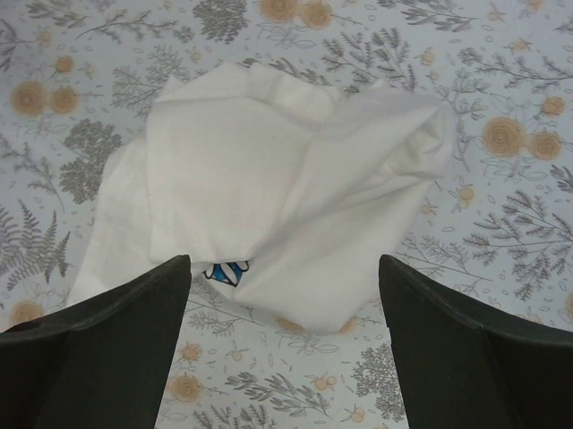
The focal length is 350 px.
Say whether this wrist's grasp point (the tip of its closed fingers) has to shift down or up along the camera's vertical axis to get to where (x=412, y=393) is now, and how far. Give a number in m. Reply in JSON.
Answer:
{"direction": "down", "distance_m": 0.035}

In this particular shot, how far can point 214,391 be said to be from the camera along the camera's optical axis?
35.7 centimetres

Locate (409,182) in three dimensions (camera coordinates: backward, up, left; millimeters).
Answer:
(-305, 31, -106)

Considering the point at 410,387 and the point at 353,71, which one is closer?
the point at 410,387

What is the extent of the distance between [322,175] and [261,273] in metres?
0.101

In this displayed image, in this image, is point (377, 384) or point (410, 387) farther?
point (377, 384)

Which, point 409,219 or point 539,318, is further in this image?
point 539,318

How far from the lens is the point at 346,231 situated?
1.020 ft

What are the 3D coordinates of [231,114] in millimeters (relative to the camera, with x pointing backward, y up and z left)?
(-298, 88, 47)

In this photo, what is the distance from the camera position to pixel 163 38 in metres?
0.367

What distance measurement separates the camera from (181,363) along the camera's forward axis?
36.0 cm

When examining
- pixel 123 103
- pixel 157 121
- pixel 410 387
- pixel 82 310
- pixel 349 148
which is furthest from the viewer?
pixel 123 103

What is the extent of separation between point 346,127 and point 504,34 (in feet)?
0.714

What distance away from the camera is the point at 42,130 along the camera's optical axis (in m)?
0.375

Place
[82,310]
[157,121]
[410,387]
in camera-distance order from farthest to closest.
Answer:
[157,121]
[410,387]
[82,310]

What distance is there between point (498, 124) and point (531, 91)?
4.5cm

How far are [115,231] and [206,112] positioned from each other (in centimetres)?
14.1

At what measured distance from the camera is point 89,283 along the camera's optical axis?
359mm

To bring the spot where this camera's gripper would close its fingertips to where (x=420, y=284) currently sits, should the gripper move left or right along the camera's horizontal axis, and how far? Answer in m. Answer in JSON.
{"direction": "right", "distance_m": 0.042}

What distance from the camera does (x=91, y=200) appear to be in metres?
0.370

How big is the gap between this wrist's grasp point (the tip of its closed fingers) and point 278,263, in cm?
15.1

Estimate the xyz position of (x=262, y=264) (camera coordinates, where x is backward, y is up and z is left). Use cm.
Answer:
(-30.1, -3.9, 2.1)

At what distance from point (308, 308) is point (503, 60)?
306 millimetres

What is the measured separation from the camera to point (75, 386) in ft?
0.226

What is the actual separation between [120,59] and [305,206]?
0.899 ft

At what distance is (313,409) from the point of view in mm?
350

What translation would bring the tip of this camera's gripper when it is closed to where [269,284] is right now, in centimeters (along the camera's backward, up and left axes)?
(-15.0, -3.7, 1.4)
